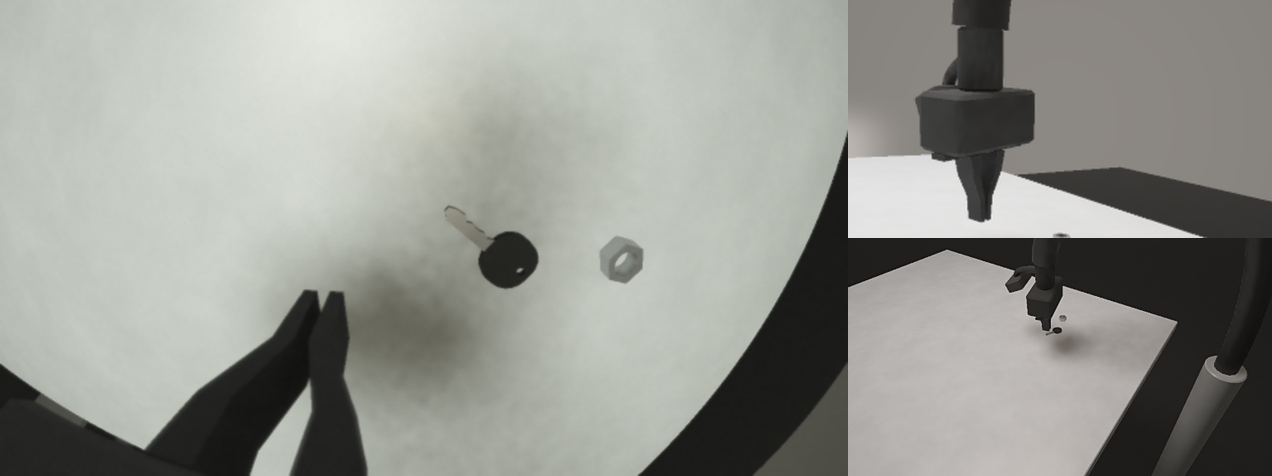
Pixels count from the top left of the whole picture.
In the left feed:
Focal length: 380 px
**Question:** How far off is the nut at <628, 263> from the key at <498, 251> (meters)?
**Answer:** 0.069 meters

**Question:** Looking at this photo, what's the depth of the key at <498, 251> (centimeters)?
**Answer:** 16.1 centimeters

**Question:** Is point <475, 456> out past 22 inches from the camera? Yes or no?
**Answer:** no

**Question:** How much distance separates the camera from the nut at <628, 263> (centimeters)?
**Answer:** 16.7 centimeters

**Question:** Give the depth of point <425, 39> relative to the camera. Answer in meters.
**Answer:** 0.128 meters

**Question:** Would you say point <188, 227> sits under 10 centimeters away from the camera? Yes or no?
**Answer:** no

